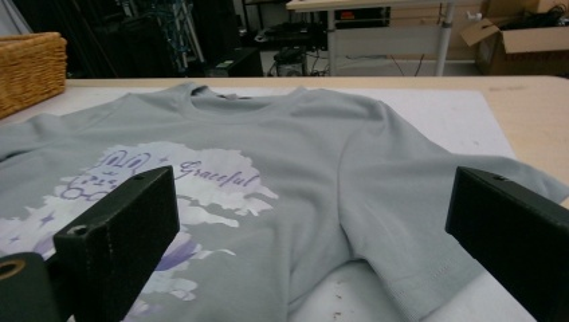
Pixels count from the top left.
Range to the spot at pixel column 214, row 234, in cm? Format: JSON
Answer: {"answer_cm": 20.1}
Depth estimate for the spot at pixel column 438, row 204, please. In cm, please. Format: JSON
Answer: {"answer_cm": 19.7}
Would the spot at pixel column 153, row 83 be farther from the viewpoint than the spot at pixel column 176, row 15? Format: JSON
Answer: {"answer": false}
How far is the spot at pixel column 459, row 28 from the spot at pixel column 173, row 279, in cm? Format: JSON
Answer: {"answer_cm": 237.0}
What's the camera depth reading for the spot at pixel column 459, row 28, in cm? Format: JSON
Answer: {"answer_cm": 194.9}
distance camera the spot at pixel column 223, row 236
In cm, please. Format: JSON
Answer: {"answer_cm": 19.7}
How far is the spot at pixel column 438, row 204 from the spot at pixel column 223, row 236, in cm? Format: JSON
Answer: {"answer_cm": 14.7}
